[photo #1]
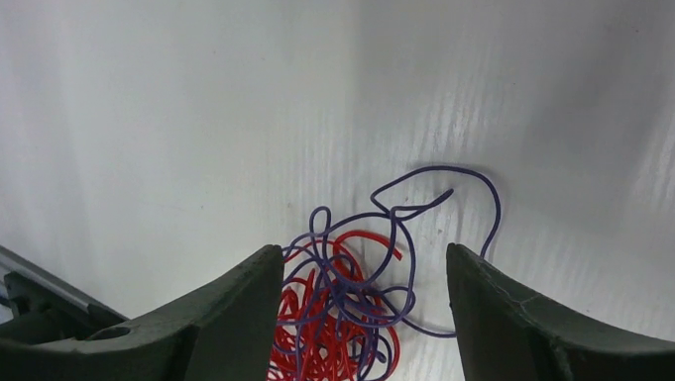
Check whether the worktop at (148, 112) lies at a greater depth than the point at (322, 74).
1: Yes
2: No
1
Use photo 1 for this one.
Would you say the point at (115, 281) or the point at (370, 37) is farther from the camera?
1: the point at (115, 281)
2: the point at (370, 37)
1
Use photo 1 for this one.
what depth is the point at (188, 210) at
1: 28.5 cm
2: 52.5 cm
1
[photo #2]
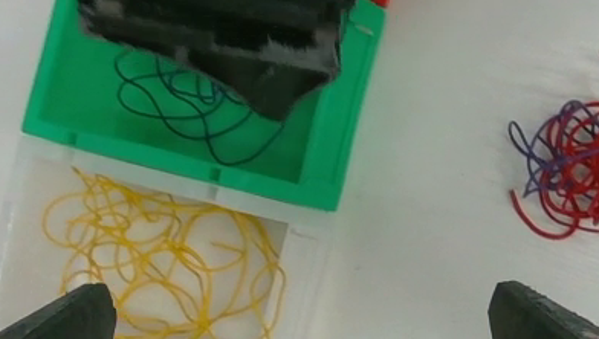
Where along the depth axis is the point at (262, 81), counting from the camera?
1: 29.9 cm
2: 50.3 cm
1
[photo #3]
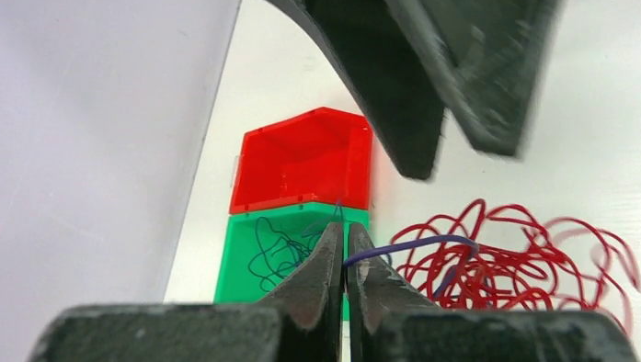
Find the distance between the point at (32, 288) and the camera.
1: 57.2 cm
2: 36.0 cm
1
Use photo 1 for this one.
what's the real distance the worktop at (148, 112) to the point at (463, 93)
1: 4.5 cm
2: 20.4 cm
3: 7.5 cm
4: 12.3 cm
2
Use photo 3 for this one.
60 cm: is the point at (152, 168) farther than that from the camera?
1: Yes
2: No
1
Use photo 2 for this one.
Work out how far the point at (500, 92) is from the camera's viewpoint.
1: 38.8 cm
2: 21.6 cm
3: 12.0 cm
1
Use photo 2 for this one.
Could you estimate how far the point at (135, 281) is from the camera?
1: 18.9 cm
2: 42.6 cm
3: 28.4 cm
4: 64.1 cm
2
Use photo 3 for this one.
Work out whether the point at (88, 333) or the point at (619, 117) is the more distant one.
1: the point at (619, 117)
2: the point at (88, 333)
1
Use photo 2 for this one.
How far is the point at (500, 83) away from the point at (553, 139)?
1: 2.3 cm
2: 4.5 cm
2
